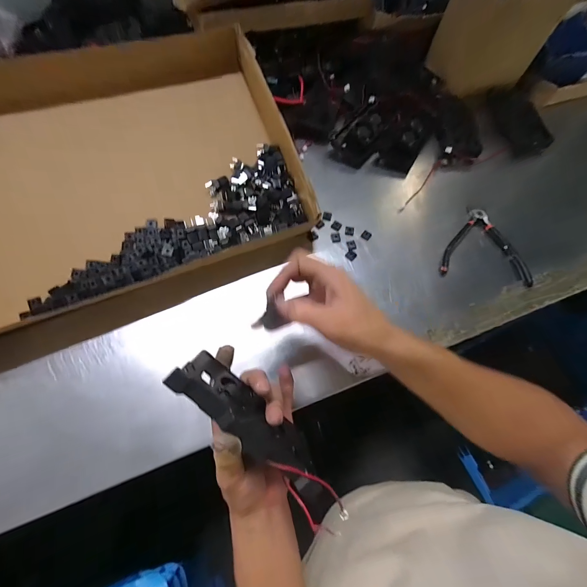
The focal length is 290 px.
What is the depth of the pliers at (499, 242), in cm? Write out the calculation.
Opposite edges: (438, 272), (531, 273)
Physical size parallel to the image plane ≈ 13.9 cm
Apparent size = √((531 − 438)² + (273 − 272)²) = 93 px
Distance from the camera = focal length × physical size ÷ apparent size = 290 × 13.9 ÷ 93 = 43.3 cm
